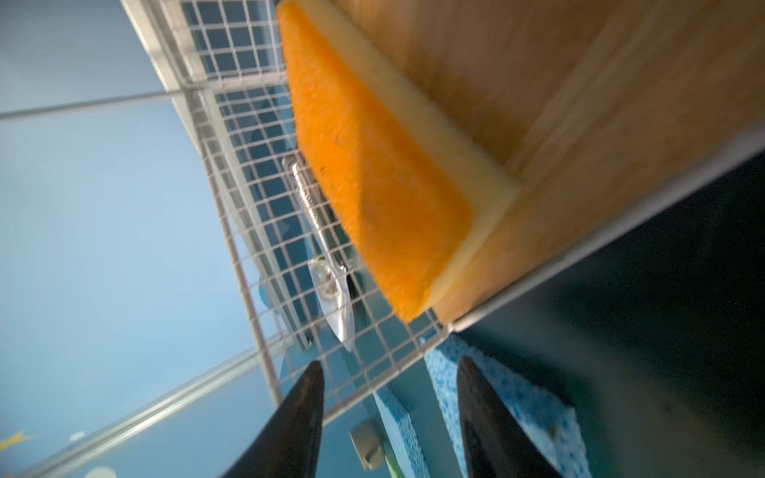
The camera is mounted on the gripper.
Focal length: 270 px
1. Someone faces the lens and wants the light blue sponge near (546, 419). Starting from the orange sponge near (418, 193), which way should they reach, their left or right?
left
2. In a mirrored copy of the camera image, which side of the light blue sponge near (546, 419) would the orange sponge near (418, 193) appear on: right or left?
right
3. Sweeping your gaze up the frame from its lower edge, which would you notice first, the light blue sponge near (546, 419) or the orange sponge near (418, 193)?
the light blue sponge
